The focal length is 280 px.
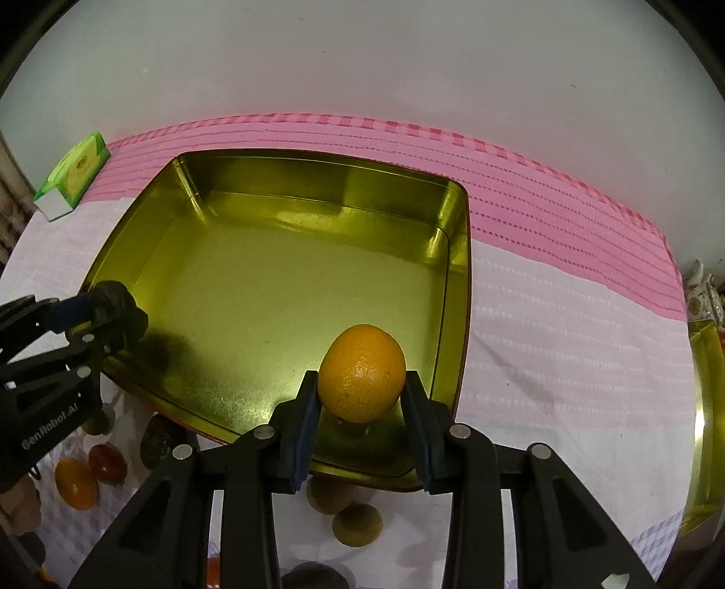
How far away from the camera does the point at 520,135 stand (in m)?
0.236

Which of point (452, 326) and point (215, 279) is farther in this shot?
point (215, 279)

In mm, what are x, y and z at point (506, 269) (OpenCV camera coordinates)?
(110, -29, 189)

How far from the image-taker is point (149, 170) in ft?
0.797

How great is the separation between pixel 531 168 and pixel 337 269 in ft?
0.836

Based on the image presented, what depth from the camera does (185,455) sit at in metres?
0.062

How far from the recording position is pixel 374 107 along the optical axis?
258mm

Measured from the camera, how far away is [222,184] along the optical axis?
0.663ft

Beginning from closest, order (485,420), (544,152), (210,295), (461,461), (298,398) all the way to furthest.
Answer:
(461,461) < (298,398) < (485,420) < (210,295) < (544,152)

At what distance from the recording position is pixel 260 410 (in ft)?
0.466

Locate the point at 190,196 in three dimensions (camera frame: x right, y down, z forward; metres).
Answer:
(-0.153, -0.101, 0.206)

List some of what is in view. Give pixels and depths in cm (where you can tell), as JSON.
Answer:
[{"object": "tin", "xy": [458, 272], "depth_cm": 16.0}, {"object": "reddish fruit", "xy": [108, 462]}]

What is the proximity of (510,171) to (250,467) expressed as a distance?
32.2 cm

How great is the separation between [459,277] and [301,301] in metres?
0.097

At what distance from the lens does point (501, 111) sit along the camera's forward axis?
22.0cm

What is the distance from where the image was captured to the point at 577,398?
14.6 centimetres

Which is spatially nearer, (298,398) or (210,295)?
(298,398)

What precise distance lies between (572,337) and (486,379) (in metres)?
0.088
